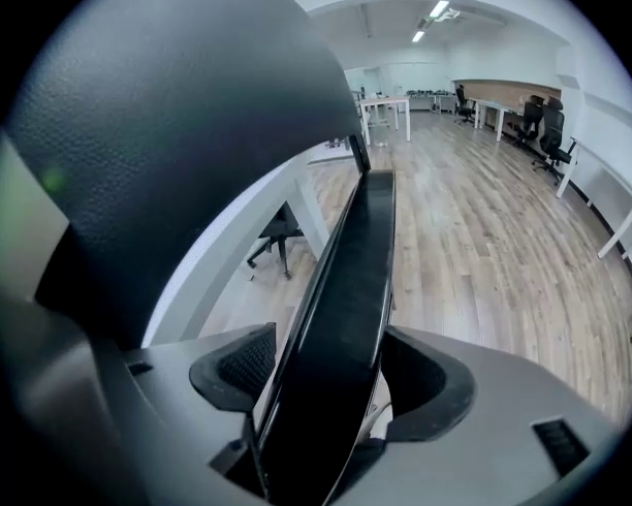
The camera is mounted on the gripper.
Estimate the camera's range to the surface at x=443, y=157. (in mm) 1483 mm
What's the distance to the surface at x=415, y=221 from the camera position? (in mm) 1023 mm
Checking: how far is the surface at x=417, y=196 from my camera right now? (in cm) 117.5 cm
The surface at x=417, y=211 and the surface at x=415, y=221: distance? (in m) 0.128 m
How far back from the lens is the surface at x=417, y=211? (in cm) 107.5 cm
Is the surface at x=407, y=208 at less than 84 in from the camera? Yes
